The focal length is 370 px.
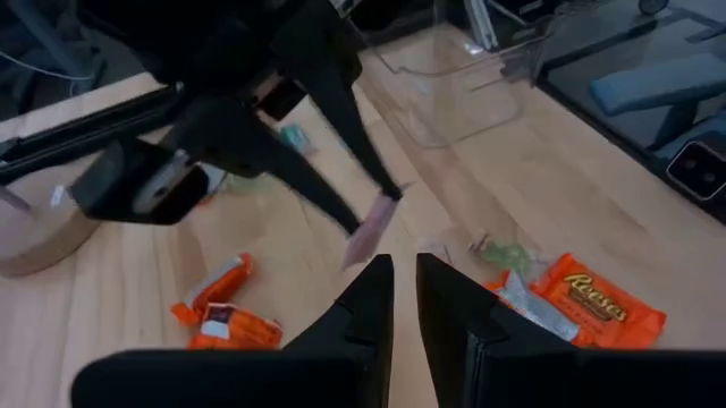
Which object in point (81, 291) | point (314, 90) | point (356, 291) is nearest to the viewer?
point (356, 291)

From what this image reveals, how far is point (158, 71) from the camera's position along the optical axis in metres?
0.148

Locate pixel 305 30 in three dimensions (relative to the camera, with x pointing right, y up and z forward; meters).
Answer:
(-0.023, 0.067, 0.139)

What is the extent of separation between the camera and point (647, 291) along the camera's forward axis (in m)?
0.297

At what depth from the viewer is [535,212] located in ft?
1.177

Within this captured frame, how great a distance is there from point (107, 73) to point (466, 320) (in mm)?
3093

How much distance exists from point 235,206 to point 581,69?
197.8 cm

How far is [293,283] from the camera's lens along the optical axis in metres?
0.350

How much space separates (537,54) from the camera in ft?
1.241

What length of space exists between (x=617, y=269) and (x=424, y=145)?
0.230 m

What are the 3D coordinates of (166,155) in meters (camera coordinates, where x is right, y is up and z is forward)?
(-0.091, 0.024, 0.168)

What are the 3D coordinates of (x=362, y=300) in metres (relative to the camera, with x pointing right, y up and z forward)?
(-0.001, -0.019, 0.074)

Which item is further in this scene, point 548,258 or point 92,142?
point 92,142

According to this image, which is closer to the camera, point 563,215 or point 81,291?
point 563,215

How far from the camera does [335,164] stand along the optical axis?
43.9 cm

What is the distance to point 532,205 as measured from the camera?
364 millimetres

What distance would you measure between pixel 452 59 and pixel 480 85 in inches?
7.22

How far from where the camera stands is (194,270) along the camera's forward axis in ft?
1.237

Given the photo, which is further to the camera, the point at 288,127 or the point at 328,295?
the point at 288,127

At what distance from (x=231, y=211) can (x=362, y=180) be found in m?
0.152

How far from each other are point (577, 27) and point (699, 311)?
7.399 feet

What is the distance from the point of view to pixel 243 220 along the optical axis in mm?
408

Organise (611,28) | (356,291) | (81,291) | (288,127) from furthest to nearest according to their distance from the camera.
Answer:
1. (611,28)
2. (288,127)
3. (81,291)
4. (356,291)
